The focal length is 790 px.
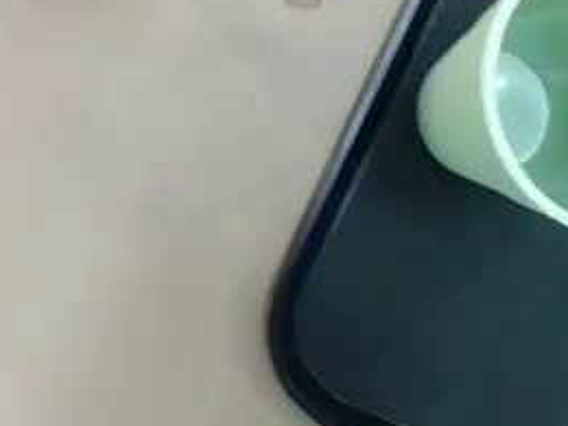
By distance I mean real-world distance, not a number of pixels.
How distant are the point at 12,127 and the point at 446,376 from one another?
0.242 m

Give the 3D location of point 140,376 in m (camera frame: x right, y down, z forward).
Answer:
(-0.070, 0.079, 0.375)

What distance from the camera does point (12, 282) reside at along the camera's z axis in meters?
0.370

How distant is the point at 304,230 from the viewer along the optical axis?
14.07 inches

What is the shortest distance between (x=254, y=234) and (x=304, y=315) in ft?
0.147

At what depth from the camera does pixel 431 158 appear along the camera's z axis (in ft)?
1.204

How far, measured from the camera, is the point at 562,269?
0.373m

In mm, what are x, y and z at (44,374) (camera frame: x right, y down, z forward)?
(-119, 79, 374)

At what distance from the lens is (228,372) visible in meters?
0.376

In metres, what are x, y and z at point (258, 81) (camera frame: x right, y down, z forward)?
(-0.012, -0.061, 0.364)

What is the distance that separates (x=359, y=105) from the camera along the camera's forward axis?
0.354 metres

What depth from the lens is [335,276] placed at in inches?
14.58

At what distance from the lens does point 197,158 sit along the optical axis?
14.44 inches

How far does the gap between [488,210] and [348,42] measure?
0.341 feet

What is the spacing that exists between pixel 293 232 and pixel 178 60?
0.318 ft

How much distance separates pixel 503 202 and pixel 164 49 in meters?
0.176

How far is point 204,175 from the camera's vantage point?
368 mm

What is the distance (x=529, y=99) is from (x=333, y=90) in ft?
0.306
